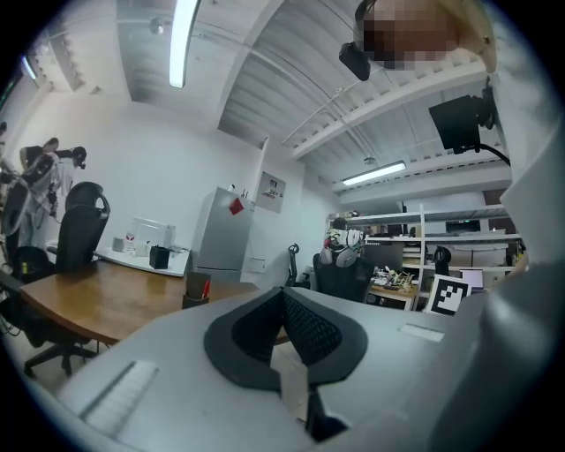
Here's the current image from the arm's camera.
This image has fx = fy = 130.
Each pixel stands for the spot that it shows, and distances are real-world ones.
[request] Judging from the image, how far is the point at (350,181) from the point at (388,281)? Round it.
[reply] about 191 centimetres
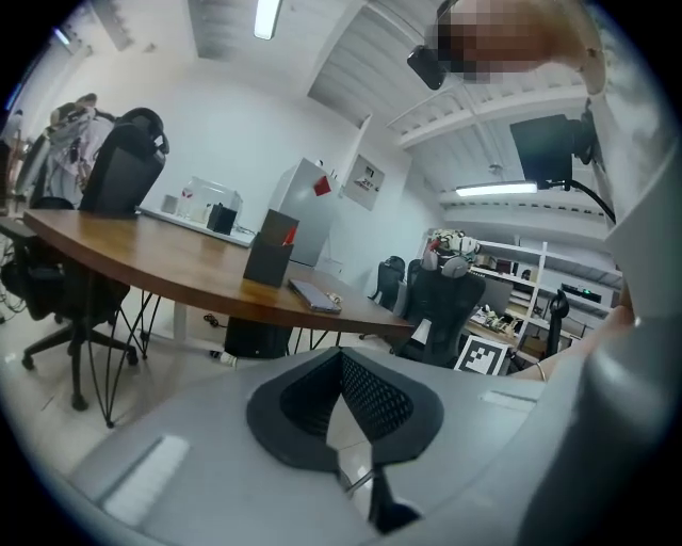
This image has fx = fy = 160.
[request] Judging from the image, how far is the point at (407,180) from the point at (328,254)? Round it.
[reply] about 193 centimetres
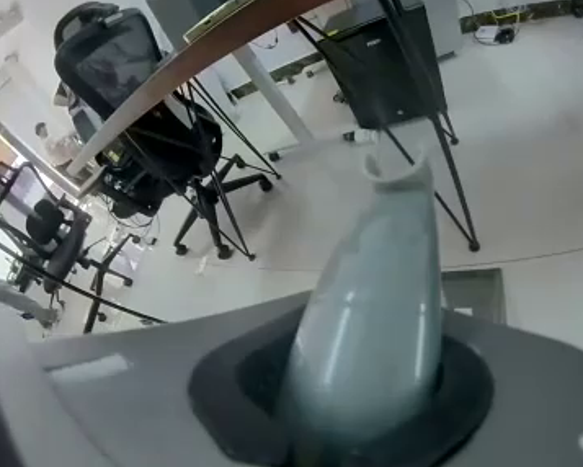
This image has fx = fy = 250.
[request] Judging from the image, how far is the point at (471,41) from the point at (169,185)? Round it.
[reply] about 180 centimetres
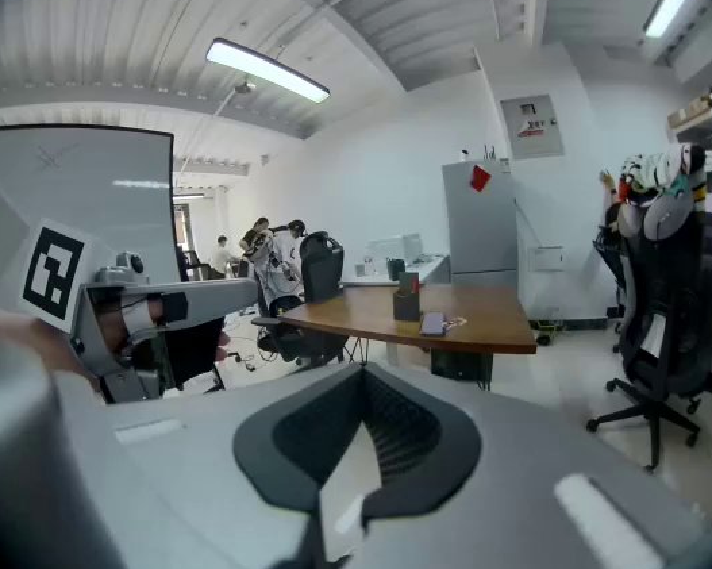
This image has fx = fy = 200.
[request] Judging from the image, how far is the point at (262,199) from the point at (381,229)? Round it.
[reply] about 261 centimetres
